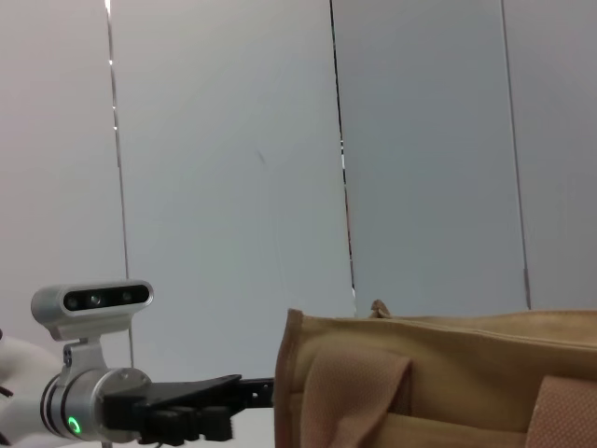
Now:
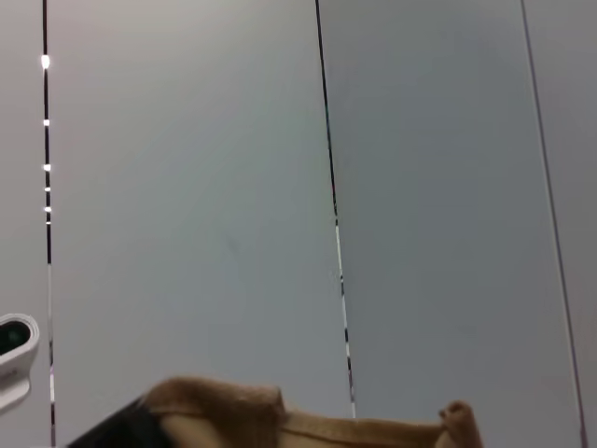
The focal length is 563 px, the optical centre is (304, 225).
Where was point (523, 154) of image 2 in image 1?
[491, 79]
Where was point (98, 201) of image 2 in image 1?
[153, 122]
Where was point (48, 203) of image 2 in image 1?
[115, 123]
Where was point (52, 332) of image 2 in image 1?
[125, 225]
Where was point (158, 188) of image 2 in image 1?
[199, 112]
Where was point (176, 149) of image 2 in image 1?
[212, 80]
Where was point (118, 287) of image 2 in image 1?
[172, 192]
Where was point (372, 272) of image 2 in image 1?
[372, 179]
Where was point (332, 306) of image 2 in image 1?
[338, 210]
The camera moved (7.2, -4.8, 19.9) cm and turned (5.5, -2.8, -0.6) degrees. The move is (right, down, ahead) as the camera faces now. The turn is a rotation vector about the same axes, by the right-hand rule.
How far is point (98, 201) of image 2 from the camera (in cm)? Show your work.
Match in image 1: (153, 122)
Lens distortion: small
Without the rotation = (153, 122) rotated by (-5.5, 2.8, 0.6) degrees = (185, 177)
Disparity in x = 185 - 98 = 87 px
Pixels from centre = 185 - 304 = -119 px
Depth = (focal length * move right - pixels from centre * move ahead) / disparity = (563 * 7.2 - (-119) * 19.9) / 87 = (4053.6 - (-2368.1)) / 87 = 6421.7 / 87 = 73.8 cm
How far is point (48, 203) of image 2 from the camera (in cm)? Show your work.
Match in image 1: (115, 123)
Lens distortion: small
Without the rotation = (115, 123) rotated by (-5.5, 2.8, 0.6) degrees = (148, 177)
Disparity in x = 148 - 48 = 100 px
Pixels from centre = 148 - 304 = -156 px
Depth = (focal length * move right - pixels from centre * move ahead) / disparity = (563 * 7.2 - (-156) * 19.9) / 100 = (4053.6 - (-3104.4)) / 100 = 7158 / 100 = 71.6 cm
